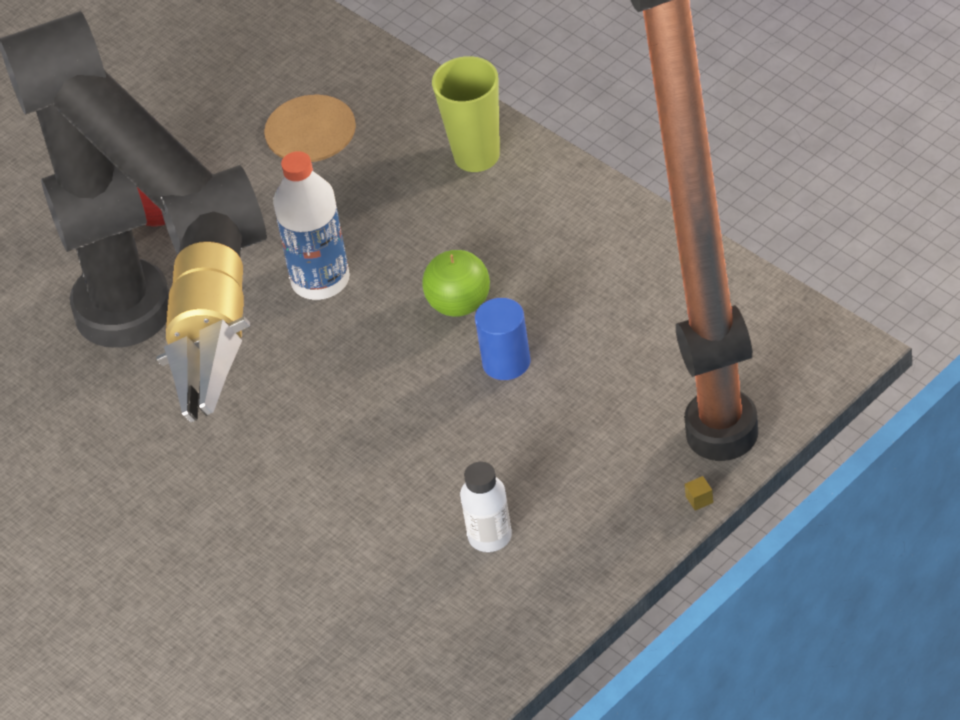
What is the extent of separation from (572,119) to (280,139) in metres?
1.037

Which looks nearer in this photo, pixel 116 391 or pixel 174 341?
pixel 174 341

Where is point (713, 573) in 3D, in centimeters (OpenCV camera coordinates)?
(28.2, 25.8, 448.3)

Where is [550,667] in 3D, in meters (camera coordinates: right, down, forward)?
(0.067, 0.293, 3.538)

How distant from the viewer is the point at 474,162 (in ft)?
13.014

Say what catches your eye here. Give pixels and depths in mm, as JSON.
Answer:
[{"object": "bottle", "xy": [485, 508], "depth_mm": 3588}]

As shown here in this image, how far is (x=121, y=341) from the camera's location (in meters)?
3.856

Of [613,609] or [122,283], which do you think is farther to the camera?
[122,283]

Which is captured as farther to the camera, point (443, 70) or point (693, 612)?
point (443, 70)

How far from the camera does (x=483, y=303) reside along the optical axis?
147.91 inches

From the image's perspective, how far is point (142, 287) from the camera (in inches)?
151.80

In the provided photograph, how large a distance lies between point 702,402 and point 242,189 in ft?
1.632

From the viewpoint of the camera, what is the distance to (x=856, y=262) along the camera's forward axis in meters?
4.788

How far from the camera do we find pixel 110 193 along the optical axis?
12.256 feet

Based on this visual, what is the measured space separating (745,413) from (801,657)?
326mm

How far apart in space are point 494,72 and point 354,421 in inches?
16.47

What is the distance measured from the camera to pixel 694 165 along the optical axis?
11.245 feet

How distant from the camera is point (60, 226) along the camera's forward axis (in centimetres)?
373.1
